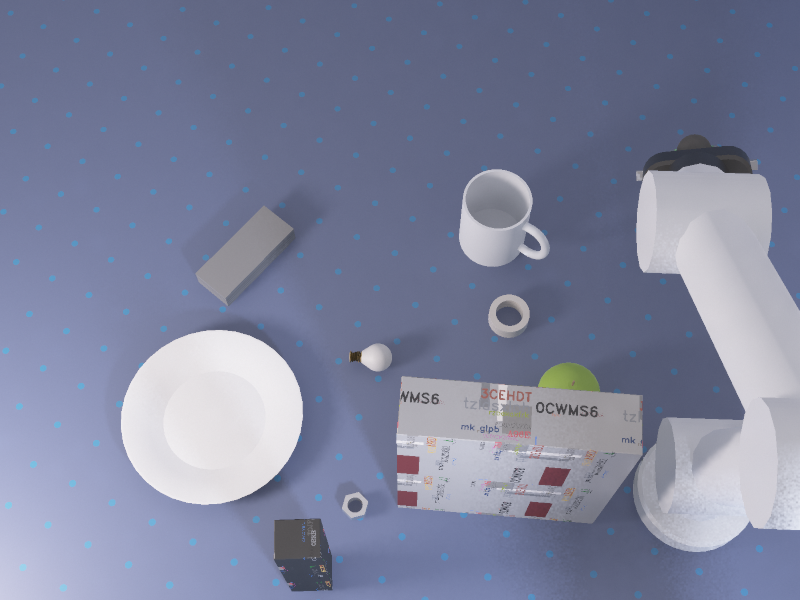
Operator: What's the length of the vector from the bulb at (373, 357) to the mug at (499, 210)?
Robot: 0.25 meters
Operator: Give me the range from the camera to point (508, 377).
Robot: 1.32 meters
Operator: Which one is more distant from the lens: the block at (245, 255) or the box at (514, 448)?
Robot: the block
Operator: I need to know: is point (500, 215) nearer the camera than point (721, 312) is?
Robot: no
